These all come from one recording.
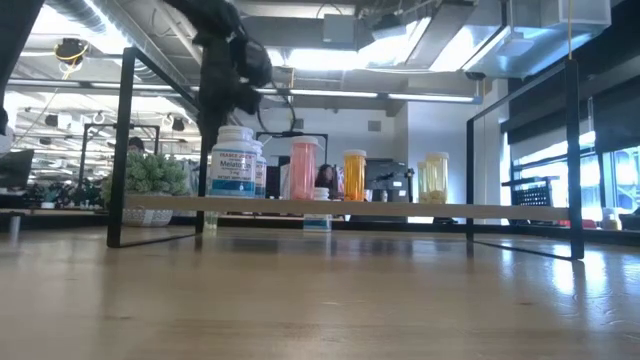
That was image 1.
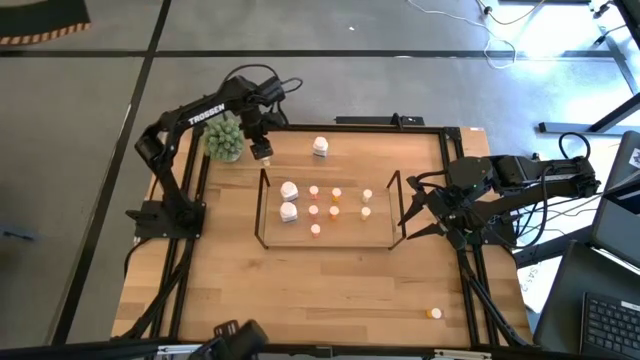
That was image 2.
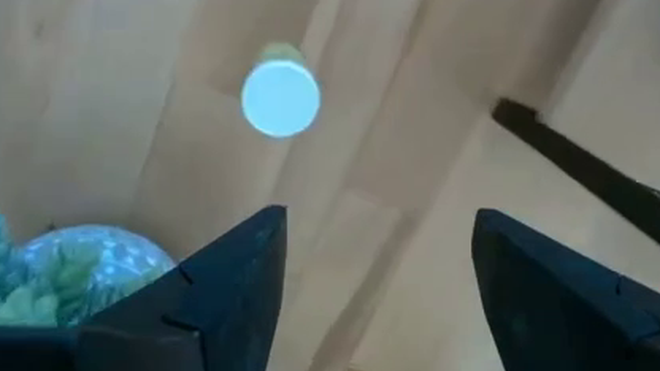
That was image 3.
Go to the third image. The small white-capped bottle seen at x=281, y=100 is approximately 27 millimetres in width.
